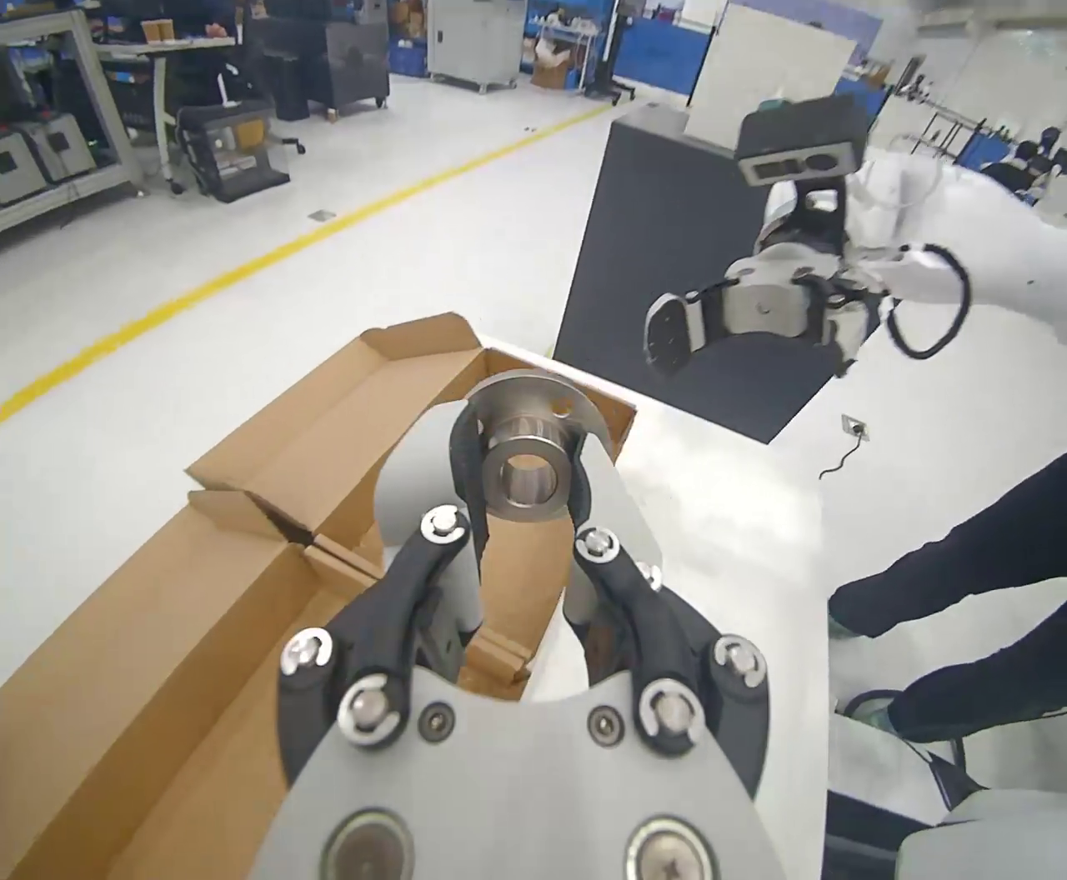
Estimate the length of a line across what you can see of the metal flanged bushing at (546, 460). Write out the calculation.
Actual size: about 4.9 cm
Endpoints: (530, 369), (556, 515)
Size in pixels = sqrt((556 - 530)^2 + (515 - 369)^2) = 148 px
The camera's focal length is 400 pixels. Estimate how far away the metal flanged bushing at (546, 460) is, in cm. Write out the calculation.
Distance from the camera = focal length * actual size / size in pixels = 400 * 4.9 / 148 = 13.2 cm
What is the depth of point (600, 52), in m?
5.17
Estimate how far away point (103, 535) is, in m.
1.03
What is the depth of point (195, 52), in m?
2.09
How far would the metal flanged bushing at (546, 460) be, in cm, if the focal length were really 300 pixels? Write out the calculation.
Distance from the camera = focal length * actual size / size in pixels = 300 * 4.9 / 148 = 9.9 cm
